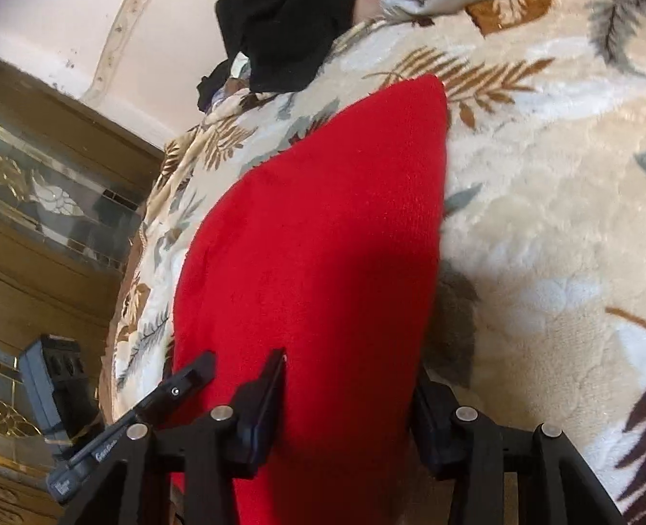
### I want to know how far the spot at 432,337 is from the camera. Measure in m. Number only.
0.128

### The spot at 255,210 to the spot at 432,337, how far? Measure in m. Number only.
0.139

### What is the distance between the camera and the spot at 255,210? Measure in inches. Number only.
7.8

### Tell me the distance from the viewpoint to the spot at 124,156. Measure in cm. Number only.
98.5

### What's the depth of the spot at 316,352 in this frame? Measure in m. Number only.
0.100

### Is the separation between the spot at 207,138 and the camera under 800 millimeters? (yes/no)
yes

